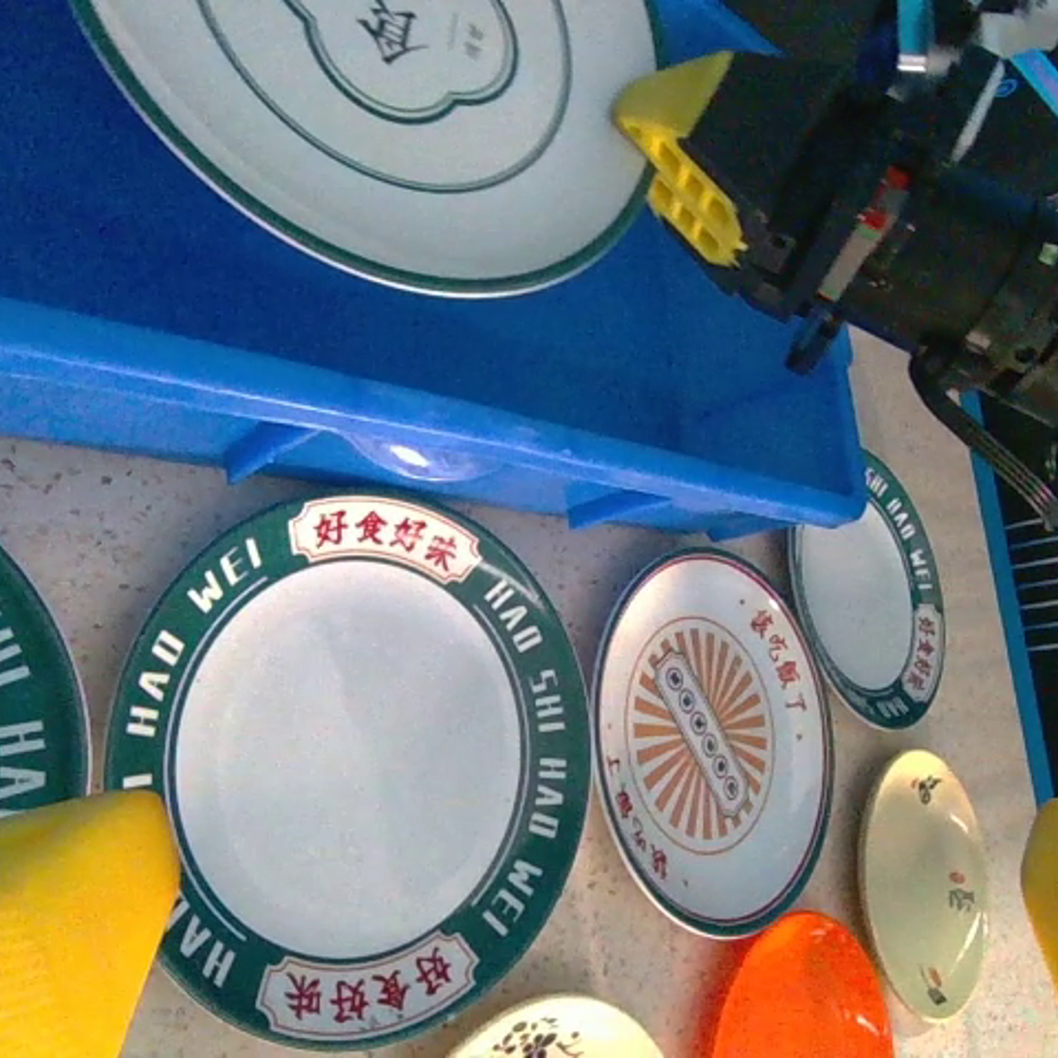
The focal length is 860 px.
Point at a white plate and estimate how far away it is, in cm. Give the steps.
Location: (713, 750)
Edges: (714, 549), (714, 935)
Apparent size = 935 - 549 = 386 px
Actual size: about 17.7 cm
Depth = focal length * actual size / apparent size = 860 * 17.7 / 386 = 39.4 cm
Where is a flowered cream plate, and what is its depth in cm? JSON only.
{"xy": [556, 1026], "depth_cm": 31.6}
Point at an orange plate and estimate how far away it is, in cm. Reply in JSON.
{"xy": [807, 992], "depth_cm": 42.6}
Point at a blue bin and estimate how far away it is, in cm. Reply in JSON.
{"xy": [91, 325], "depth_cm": 17.6}
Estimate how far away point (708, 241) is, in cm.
29.0
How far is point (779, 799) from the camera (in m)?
0.442
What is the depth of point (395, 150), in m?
0.240
